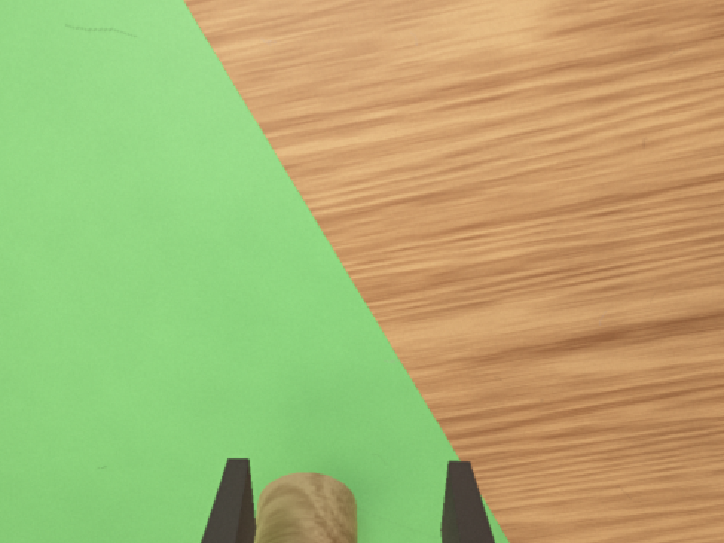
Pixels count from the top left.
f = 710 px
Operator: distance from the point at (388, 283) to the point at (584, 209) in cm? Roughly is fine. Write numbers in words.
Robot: four centimetres
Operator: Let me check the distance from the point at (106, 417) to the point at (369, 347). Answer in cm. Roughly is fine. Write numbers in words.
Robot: six centimetres
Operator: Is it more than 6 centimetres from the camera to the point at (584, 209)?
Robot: yes
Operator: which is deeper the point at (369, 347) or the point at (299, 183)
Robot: the point at (369, 347)
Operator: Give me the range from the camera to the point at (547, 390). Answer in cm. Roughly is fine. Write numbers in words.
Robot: sixteen centimetres
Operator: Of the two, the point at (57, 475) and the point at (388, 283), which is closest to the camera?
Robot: the point at (388, 283)
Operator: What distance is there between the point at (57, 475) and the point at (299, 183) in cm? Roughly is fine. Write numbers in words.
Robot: ten centimetres
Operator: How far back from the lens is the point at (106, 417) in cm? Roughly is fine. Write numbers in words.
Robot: sixteen centimetres
